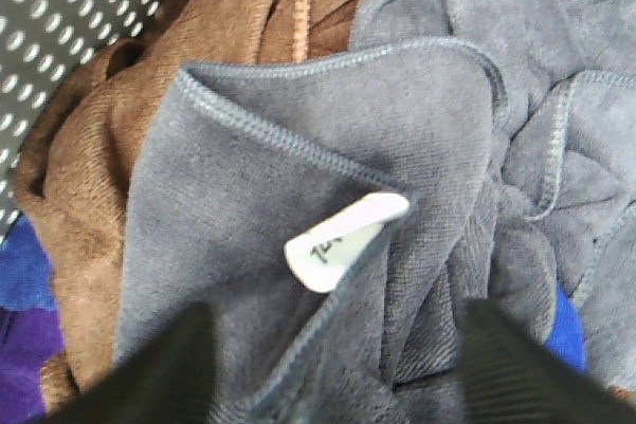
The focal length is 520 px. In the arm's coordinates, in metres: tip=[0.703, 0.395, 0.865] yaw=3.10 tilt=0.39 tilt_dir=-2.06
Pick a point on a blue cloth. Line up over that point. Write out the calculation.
Blue cloth: at (24, 261)
Going straight down, the gripper lands at: (316, 310)
Offset right in the picture ~ -0.097 m
Offset up in the picture ~ 0.007 m
Picture right, in the arm's axes = (cos(yaw), sin(yaw)) = (cos(3.10), sin(3.10)) = (-0.999, 0.042)
Picture up, in the arm's axes = (-sin(yaw), cos(yaw)) = (-0.042, -0.999)
Move = offset right * picture right + offset up * picture up = -0.097 * (-0.999, 0.042) + 0.007 * (-0.042, -0.999) = (0.097, -0.011) m
New position = tip + move = (0.703, 0.395) + (0.097, -0.011) = (0.800, 0.384) m
Length of the move = sqrt(0.097**2 + (-0.011)**2) = 0.098 m
Already lined up (within 0.02 m)? 0.098 >= 0.02, so no
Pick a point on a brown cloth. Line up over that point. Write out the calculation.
Brown cloth: at (246, 17)
Going straight down, the gripper lands at: (316, 310)
Offset right in the picture ~ -0.020 m
Offset up in the picture ~ 0.091 m
Picture right, in the arm's axes = (cos(yaw), sin(yaw)) = (cos(3.10), sin(3.10)) = (-0.999, 0.042)
Picture up, in the arm's axes = (-sin(yaw), cos(yaw)) = (-0.042, -0.999)
Move = offset right * picture right + offset up * picture up = -0.020 * (-0.999, 0.042) + 0.091 * (-0.042, -0.999) = (0.016, -0.092) m
New position = tip + move = (0.703, 0.395) + (0.016, -0.092) = (0.719, 0.303) m
Length of the move = sqrt(0.016**2 + (-0.092)**2) = 0.093 m
Already lined up (within 0.02 m)? 0.093 >= 0.02, so no
